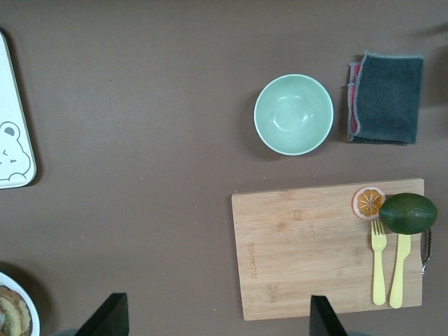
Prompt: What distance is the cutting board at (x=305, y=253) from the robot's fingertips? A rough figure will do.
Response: Approx. 40 centimetres

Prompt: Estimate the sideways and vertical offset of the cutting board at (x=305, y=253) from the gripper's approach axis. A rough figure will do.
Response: Right by 13 centimetres and down by 10 centimetres

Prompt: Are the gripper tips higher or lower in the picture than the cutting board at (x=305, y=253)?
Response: Lower

